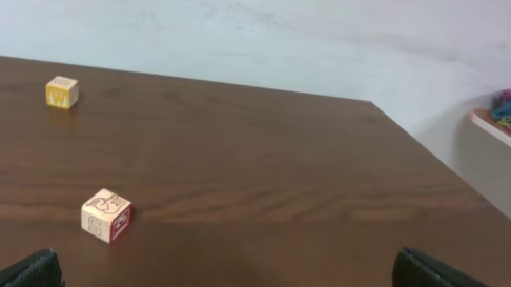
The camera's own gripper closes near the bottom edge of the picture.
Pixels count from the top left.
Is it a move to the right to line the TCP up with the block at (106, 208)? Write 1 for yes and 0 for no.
0
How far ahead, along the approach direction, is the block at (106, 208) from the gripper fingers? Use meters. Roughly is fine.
Approx. 0.17m.
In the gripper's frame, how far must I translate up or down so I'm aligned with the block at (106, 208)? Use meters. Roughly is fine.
Down by 0.09m.
